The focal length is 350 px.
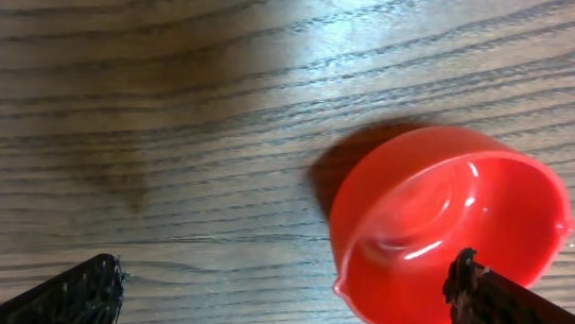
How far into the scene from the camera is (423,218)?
0.393 ft

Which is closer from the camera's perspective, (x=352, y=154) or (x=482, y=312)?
(x=482, y=312)

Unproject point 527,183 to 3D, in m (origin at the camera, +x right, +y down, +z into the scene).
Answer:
(0.065, 0.006, 0.093)

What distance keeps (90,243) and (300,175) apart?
0.074m

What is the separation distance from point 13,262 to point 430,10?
15.7 centimetres

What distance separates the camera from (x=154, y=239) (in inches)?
4.65

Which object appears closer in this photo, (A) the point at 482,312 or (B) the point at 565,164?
(A) the point at 482,312

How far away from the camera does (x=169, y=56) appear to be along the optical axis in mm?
98

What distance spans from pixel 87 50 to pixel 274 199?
0.071 meters

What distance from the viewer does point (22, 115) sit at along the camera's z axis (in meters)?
0.100

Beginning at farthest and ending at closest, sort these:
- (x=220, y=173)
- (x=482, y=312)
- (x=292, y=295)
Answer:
(x=292, y=295) > (x=220, y=173) > (x=482, y=312)

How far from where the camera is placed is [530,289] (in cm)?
14.3

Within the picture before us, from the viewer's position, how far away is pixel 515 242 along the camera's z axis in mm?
106

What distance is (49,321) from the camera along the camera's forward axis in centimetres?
7.0

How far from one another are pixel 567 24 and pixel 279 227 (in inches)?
4.42

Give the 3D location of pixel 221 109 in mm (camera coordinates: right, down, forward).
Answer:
(-20, -16, 104)

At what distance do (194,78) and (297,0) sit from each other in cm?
3.7

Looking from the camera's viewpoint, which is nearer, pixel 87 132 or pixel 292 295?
pixel 87 132

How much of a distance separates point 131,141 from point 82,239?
40 mm

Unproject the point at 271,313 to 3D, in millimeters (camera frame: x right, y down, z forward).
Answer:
(-6, 58, 134)

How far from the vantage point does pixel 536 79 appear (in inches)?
4.33

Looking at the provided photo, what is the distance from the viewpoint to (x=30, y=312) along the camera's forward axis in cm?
6.5

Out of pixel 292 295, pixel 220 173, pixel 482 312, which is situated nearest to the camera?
pixel 482 312
